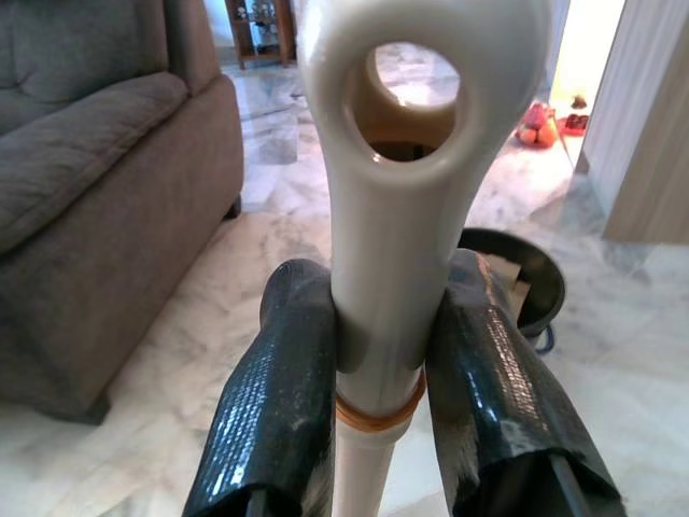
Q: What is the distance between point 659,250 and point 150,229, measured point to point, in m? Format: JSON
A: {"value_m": 1.272}
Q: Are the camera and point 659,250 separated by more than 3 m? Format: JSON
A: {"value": false}
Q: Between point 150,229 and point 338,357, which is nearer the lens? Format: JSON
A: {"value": "point 338,357"}
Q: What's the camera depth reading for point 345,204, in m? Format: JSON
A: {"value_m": 0.065}
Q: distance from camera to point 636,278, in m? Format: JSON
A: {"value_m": 1.095}
